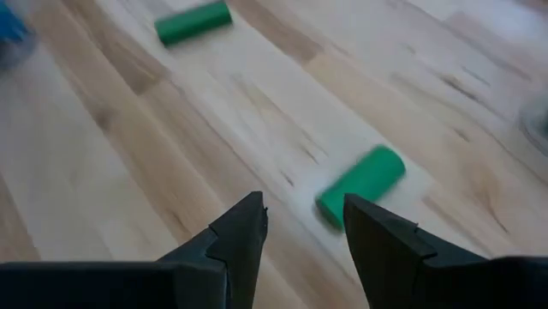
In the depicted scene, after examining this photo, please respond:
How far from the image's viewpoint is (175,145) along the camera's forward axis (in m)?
0.236

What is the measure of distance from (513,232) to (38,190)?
0.367 meters

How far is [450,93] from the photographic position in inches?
9.19

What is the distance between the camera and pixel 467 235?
191 millimetres

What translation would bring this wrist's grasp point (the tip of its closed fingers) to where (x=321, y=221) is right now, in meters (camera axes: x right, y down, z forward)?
(0.021, 0.029, 0.093)

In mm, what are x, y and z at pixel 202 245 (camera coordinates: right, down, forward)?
(-18, 21, 65)

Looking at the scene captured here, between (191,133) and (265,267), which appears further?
(191,133)

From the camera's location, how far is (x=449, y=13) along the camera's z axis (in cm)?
26.6

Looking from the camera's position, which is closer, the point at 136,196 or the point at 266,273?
the point at 266,273

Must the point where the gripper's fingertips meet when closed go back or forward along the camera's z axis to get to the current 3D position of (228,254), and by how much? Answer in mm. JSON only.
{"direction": "back", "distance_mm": 47}

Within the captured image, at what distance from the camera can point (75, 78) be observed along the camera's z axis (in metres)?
0.274

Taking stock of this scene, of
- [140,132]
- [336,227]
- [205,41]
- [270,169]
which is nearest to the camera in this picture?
[336,227]

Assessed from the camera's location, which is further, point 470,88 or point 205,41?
point 205,41

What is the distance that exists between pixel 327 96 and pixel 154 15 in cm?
21.1

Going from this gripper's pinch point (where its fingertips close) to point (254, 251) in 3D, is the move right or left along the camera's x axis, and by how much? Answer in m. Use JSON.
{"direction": "left", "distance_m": 0.018}

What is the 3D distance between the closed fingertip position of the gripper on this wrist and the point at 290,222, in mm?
100

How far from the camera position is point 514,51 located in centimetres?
24.4

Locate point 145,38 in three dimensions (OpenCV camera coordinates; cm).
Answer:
(-13.9, -12.2, 28.7)

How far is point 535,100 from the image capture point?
0.224 metres

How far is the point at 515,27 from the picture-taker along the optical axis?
254 mm

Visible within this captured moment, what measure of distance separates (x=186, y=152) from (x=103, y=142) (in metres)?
0.079

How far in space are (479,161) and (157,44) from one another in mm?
309

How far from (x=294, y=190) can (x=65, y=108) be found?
0.231 metres

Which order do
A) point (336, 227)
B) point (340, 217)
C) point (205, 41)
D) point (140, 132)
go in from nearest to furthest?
point (340, 217), point (336, 227), point (140, 132), point (205, 41)

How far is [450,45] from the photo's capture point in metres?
0.252

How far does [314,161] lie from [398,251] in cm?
15.9

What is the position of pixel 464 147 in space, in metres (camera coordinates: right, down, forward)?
(0.145, -0.007, 0.215)
